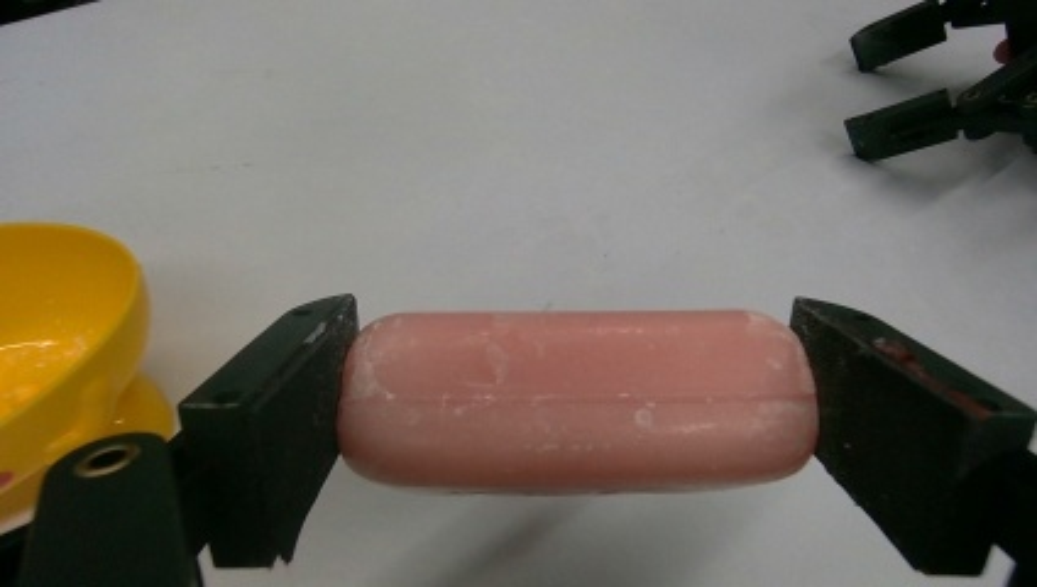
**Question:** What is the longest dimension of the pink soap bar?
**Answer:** 7.2cm.

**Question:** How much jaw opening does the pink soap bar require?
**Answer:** 2.7cm.

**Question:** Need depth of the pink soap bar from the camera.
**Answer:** 7.8cm.

